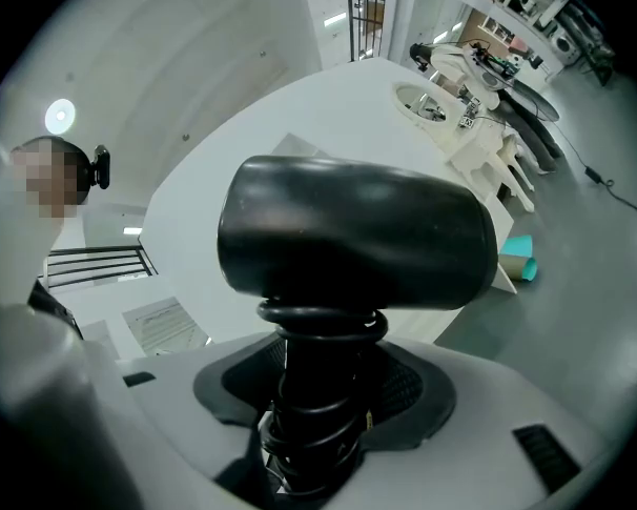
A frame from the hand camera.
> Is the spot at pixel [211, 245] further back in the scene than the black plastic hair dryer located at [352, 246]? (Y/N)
Y.
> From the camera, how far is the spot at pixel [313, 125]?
1.22 m.
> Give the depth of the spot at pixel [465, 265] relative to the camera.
0.06 m.
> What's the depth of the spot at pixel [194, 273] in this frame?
1.58 m.
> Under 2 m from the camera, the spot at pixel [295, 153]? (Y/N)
Y.
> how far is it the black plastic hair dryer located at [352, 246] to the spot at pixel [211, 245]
1.83 m.
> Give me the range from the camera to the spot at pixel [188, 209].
1.53 m.
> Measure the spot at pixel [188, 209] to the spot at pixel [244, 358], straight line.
2.17 m.
